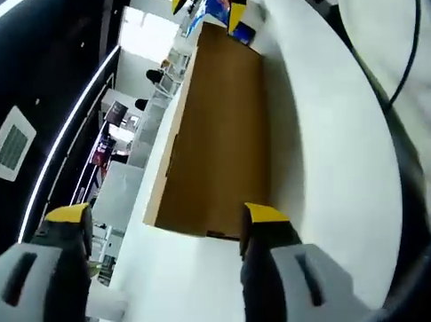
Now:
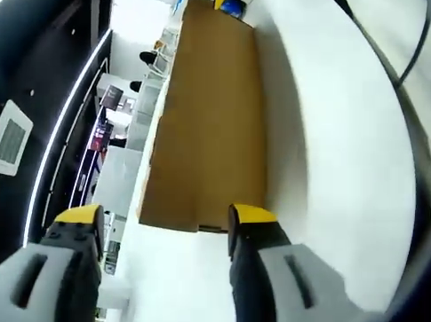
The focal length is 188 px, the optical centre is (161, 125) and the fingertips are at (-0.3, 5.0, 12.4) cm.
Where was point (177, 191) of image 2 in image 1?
[188, 196]
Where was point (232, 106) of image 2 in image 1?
[238, 124]
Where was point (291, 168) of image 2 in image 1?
[291, 178]
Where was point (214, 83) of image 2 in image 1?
[222, 104]
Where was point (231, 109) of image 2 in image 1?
[237, 127]
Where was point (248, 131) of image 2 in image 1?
[251, 147]
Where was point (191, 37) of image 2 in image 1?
[203, 61]
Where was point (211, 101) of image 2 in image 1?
[218, 120]
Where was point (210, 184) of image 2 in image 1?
[217, 190]
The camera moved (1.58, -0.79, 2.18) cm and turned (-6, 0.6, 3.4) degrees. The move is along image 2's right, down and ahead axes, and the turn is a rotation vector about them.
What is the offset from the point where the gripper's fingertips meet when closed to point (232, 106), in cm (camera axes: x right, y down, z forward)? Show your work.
In image 1: (238, 124)
Lens distortion: small
With the camera's turn undone = (238, 124) rotated by (6, -0.6, -3.4) degrees = (235, 100)
Parallax in y = 100 - 106 = -6 px, too small to triangulate
Depth ≈ 17.8 cm
Right of the camera ≈ 7.1 cm
Down from the camera ≈ -2.0 cm
From the fingertips = (right, down, depth) - fingertips = (7.1, -2.0, 17.8) - (-0.3, 5.0, 12.4) = (7.4, -7.0, 5.4) cm
Between the fingers? no
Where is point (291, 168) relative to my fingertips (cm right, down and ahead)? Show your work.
In image 1: (291, 178)
Lens distortion: too large to triangulate
Depth ≈ 13.3 cm
Right of the camera ≈ 11.5 cm
Down from the camera ≈ 3.8 cm
From the fingertips = (right, down, depth) - fingertips = (11.5, 3.8, 13.3) - (-0.3, 5.0, 12.4) = (11.8, -1.2, 0.9) cm
Between the fingers? no
